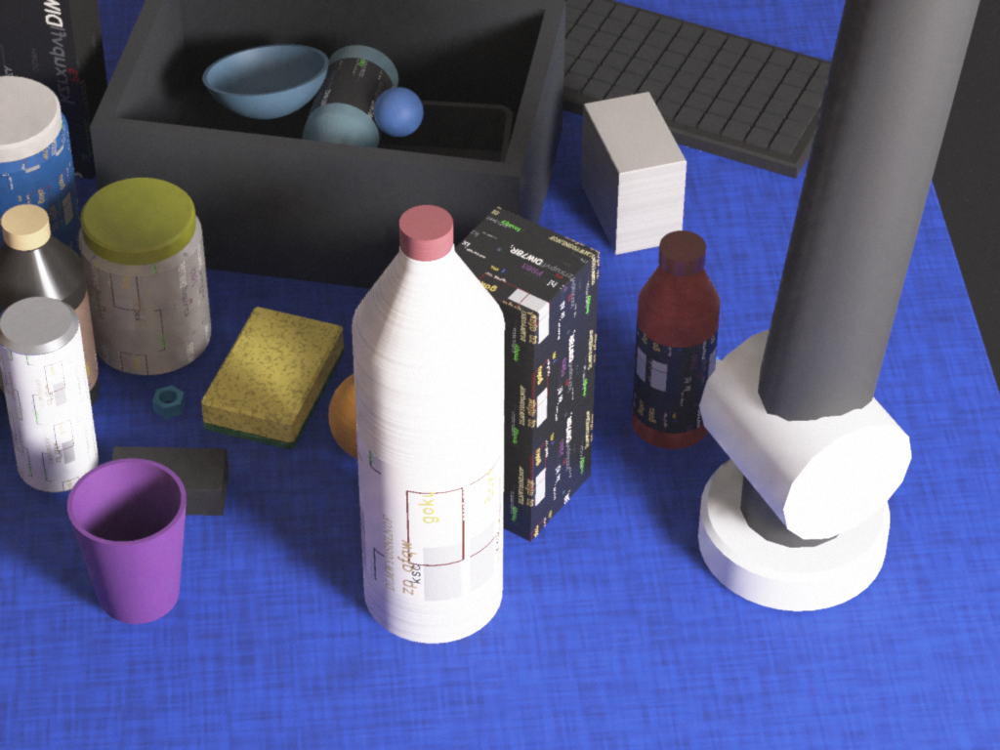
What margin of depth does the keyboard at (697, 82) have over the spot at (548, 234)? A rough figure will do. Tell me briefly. 0.4m behind.
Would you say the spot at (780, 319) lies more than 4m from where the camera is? No.
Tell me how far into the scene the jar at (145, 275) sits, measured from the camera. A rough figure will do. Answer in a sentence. I'd estimate 1.8m.
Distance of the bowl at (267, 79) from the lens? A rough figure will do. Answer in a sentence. It's 2.0m away.
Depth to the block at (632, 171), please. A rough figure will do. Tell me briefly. Roughly 1.9m from the viewpoint.
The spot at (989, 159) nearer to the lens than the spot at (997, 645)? No.
